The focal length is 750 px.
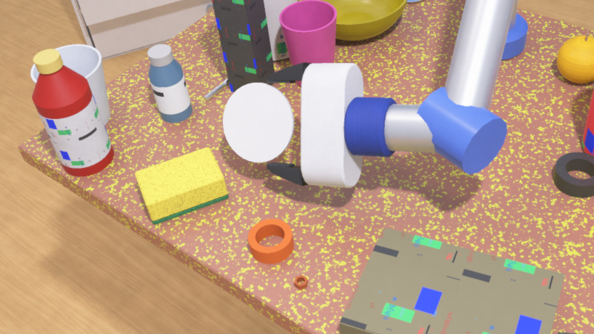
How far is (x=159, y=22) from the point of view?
2.243m

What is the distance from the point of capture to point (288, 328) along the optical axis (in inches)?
30.26

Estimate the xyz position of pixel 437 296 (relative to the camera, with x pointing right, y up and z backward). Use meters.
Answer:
(0.136, -0.126, -0.725)

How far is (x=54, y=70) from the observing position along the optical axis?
0.846m

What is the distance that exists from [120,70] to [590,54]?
1.583m

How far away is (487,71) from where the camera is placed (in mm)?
729

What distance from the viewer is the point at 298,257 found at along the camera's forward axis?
2.646ft

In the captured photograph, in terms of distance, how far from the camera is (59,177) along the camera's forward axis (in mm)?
956

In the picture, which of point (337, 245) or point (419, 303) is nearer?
point (419, 303)

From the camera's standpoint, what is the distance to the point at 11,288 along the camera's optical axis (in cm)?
167.0

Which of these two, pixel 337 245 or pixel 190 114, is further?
pixel 190 114

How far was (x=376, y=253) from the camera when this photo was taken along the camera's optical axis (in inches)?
30.35

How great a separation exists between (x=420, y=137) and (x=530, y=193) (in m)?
0.180

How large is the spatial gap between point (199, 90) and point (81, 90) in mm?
203

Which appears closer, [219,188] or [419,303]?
[419,303]

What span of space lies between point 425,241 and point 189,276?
956 millimetres

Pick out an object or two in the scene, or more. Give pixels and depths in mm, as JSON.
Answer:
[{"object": "coaster", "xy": [258, 122], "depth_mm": 842}, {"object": "sponge", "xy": [181, 185], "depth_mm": 852}, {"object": "bottle", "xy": [70, 116], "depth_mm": 869}]

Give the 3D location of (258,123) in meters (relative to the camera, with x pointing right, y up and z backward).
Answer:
(-0.044, 0.050, -0.843)
